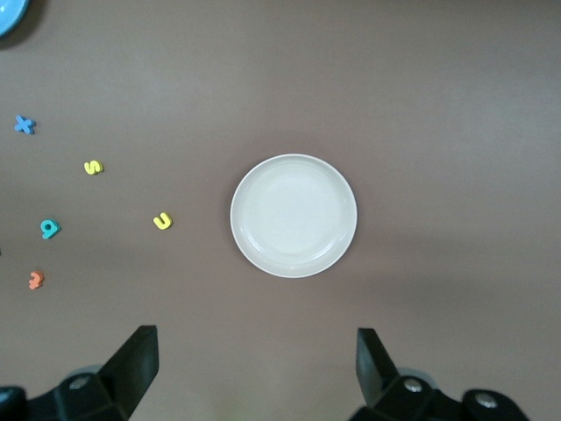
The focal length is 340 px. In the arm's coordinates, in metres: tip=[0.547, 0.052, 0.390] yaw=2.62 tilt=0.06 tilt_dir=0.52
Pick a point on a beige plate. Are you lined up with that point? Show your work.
Beige plate: pixel (294, 216)
Going straight down, the gripper lands at: (281, 208)
Offset right in the picture ≈ 0.020 m
Offset up in the picture ≈ -0.014 m
Picture right, in the arm's axes = (cos(yaw), sin(yaw)) = (cos(2.62), sin(2.62)) = (-0.867, 0.498)
Picture up, in the arm's axes = (-sin(yaw), cos(yaw)) = (-0.498, -0.867)
Move = offset right * picture right + offset up * picture up = 0.020 * (-0.867, 0.498) + (-0.014) * (-0.498, -0.867) = (-0.010, 0.022) m
New position = tip + move = (0.547, 0.052) + (-0.010, 0.022) = (0.537, 0.074) m
Length of the move = sqrt((-0.010)^2 + 0.022^2) = 0.024 m
Lined up (within 0.02 m)? 0.024 >= 0.02, so no
